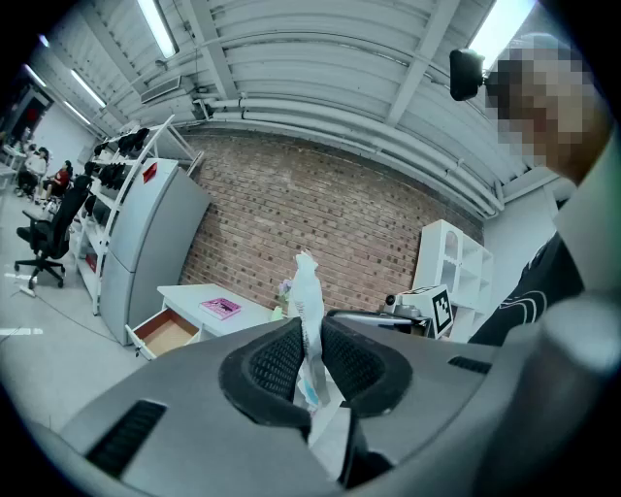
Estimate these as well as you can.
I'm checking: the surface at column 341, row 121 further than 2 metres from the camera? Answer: No.
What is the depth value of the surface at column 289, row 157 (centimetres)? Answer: 152.8 centimetres.
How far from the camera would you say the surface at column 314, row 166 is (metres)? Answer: 1.516 metres.
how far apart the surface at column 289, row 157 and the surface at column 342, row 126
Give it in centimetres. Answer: 67.2 centimetres.
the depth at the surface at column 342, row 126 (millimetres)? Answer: 1268 millimetres.
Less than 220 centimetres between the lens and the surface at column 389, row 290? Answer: Yes.
